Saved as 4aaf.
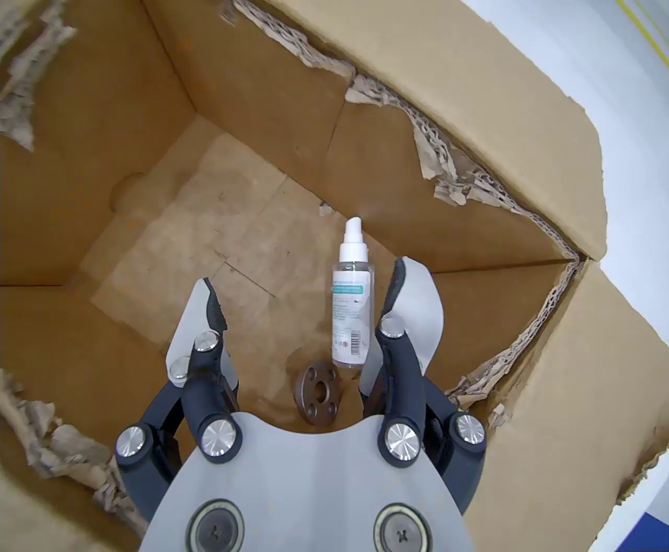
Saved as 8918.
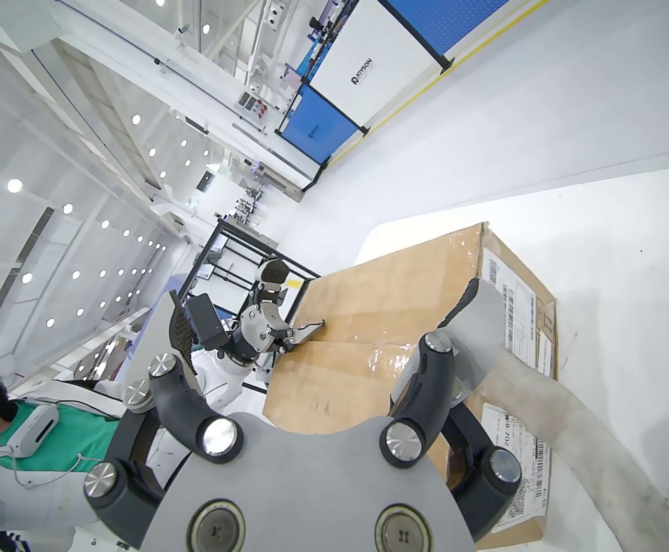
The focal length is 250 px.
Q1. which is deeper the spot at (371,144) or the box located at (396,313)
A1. spot at (371,144)

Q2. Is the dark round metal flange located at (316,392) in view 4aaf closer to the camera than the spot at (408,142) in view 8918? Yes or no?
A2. Yes.

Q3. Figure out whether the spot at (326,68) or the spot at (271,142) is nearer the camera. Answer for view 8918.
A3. spot at (326,68)

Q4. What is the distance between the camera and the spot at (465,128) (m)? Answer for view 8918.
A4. 1.649

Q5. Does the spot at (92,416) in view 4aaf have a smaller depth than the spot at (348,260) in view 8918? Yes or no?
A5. Yes.

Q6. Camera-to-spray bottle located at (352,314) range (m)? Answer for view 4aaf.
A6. 0.220

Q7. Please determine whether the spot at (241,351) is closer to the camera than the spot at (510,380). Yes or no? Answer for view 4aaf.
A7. No.

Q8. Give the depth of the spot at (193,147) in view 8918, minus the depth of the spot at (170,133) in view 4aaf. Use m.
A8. 5.467

